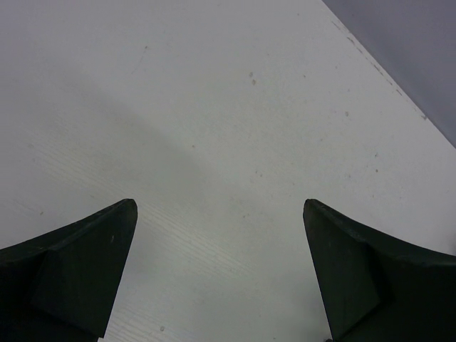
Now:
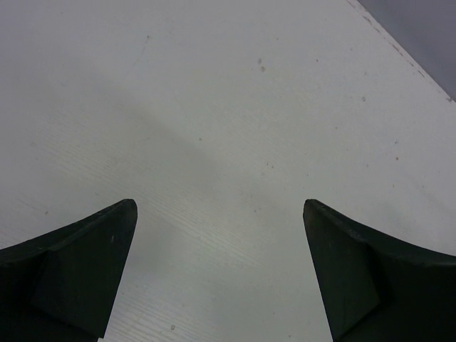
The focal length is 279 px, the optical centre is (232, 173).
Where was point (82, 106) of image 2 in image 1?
[80, 111]
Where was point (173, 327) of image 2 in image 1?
[162, 328]
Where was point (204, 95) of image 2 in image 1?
[198, 105]
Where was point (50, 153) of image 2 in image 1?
[47, 155]
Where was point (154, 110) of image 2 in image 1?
[150, 117]
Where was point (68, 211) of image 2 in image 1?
[63, 212]
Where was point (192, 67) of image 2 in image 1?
[187, 77]
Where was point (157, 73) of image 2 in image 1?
[153, 81]
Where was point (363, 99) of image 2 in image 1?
[346, 114]
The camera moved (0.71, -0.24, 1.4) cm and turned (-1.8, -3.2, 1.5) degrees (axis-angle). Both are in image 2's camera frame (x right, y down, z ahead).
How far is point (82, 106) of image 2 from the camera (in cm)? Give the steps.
Same point in image 1: (80, 111)
Lens distortion: small
Corrected for the turn = (80, 111) rotated by (1.8, 3.2, -1.5) degrees = (97, 107)
Disparity in x = 97 − 82 = 15 px
Pixels from centre = 97 − 232 = -135 px
Depth = (focal length × move right − pixels from centre × move ahead) / disparity = (279 × 0.71 − (-135) × 1.4) / 15 = (198.09 − (-189)) / 15 = 387.09 / 15 = 25.8 cm
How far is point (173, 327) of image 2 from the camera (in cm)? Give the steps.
Same point in image 1: (162, 328)
Lens distortion: small
Corrected for the turn = (162, 328) rotated by (1.8, 3.2, -1.5) degrees = (183, 317)
Disparity in x = 183 − 173 = 10 px
Pixels from centre = 183 − 232 = -49 px
Depth = (focal length × move right − pixels from centre × move ahead) / disparity = (279 × 0.71 − (-49) × 1.4) / 10 = (198.09 − (-68.6)) / 10 = 266.69 / 10 = 26.7 cm
